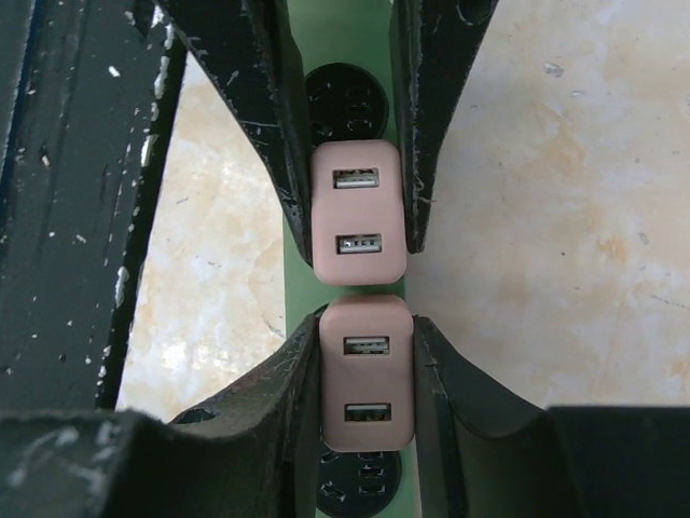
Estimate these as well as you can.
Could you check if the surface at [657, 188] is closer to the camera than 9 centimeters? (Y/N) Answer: N.
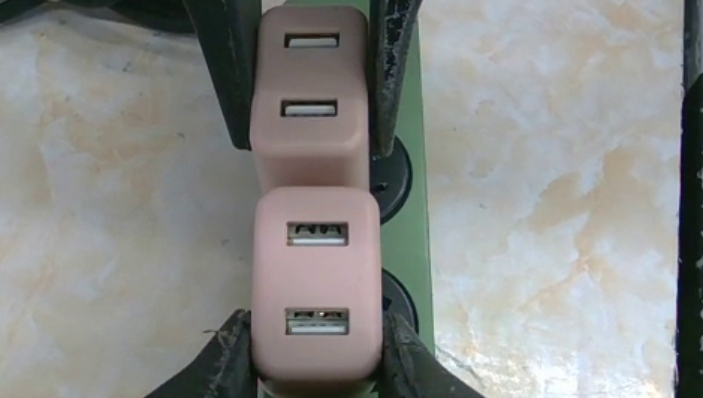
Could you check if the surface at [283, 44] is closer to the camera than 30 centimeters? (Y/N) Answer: Y.
